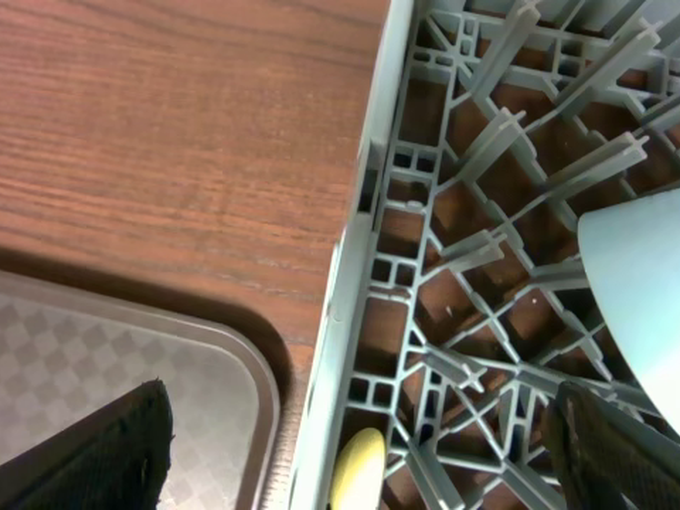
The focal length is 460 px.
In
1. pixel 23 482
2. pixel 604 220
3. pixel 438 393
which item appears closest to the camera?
pixel 23 482

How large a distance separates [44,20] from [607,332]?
0.392 m

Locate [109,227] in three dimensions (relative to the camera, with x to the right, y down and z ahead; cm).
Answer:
(-13.7, -1.7, 27.8)

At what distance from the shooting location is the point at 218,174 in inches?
11.06

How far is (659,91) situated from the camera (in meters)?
0.266

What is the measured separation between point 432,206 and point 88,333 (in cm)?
21.1

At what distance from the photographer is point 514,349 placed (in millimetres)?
261

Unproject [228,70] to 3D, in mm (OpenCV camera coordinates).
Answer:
(-69, -116, 288)

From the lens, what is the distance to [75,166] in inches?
11.10

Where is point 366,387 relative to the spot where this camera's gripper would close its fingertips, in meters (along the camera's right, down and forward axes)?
(0.012, 0.038, 0.158)

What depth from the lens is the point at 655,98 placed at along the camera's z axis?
264 mm

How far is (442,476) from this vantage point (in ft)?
0.690

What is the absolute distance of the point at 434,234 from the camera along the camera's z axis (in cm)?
26.8

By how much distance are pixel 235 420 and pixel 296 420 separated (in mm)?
35

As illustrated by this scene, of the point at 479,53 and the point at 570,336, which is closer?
the point at 570,336

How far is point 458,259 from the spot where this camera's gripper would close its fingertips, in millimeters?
149

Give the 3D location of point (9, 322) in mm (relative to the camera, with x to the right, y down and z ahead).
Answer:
(-191, 39, 269)

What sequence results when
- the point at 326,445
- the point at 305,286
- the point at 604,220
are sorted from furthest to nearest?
the point at 305,286 → the point at 604,220 → the point at 326,445

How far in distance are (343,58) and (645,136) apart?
189mm

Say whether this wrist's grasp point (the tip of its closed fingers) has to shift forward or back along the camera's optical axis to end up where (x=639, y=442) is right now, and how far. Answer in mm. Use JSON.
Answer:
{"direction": "back", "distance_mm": 28}

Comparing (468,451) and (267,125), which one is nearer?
(468,451)

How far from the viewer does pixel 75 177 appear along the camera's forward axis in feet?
0.922

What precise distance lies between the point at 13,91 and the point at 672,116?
0.386 m

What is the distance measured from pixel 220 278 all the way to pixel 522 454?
0.641 feet

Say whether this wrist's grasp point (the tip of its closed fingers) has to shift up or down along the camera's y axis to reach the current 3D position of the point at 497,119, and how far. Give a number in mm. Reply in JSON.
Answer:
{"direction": "up", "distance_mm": 91}

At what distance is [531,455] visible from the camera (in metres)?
0.245
